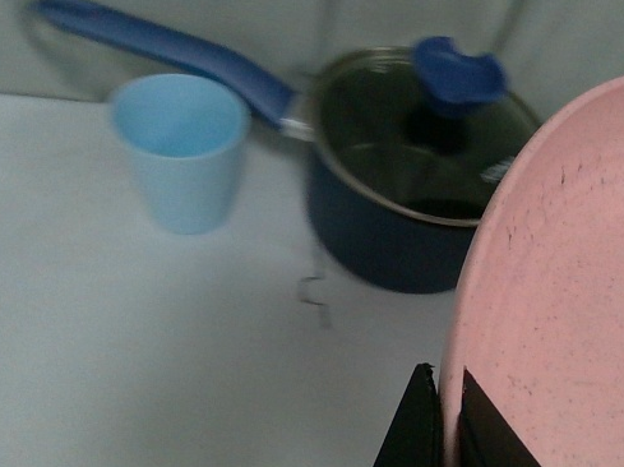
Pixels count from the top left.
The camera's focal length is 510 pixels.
How distant is the blue cup located at x=181, y=124 from the pink plate located at x=623, y=326 in millimetres? Roughly is fine. Don't use digits.
Answer:
three hundred one millimetres
I'm about to grab the blue cup. How wide is it in millimetres? Roughly is fine. Don't use digits.
Answer:
seventy-four millimetres
What distance is the pink plate from the camera at in millimetres? Roughly is fine. Don't use digits.
Answer:
one hundred forty-three millimetres
Please tell me the depth of the blue cup as seen from the camera. [millimetres] Roughly is fine. Don't use digits.
Answer:
three hundred thirty-seven millimetres
